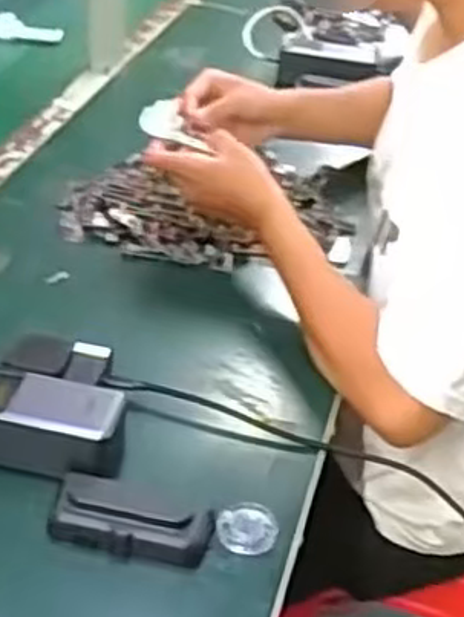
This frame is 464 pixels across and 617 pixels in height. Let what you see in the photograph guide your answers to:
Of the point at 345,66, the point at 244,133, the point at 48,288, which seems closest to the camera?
the point at 48,288

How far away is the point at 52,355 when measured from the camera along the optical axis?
2.327 ft

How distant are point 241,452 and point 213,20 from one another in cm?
87.8

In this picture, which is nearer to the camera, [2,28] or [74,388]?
[74,388]

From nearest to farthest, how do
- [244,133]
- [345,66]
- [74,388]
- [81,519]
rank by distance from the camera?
1. [81,519]
2. [74,388]
3. [244,133]
4. [345,66]

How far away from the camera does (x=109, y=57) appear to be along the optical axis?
4.164 feet

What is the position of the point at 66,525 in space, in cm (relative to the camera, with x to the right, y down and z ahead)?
(-10.7, 14.1, 61.4)

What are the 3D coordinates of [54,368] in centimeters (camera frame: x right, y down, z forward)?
(-13.0, 4.4, 70.6)

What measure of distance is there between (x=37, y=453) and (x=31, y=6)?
948 millimetres

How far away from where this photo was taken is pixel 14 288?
2.792 feet

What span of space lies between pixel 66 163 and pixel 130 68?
0.283m

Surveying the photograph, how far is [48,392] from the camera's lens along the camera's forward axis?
0.678 meters

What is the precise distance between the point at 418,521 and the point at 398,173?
0.323 metres

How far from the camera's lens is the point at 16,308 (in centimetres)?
83.2

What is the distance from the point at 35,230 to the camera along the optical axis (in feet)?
3.051

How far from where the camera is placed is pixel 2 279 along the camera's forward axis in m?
0.860

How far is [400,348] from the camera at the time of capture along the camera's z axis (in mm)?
729

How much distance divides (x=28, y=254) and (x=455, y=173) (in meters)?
0.392

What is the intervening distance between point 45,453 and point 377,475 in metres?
0.354

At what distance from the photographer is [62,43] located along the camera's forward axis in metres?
1.371

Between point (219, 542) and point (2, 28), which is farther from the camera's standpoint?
point (2, 28)

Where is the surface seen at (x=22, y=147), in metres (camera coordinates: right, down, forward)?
(-0.229, -0.175, 1.073)

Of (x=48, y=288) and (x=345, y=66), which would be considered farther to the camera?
(x=345, y=66)
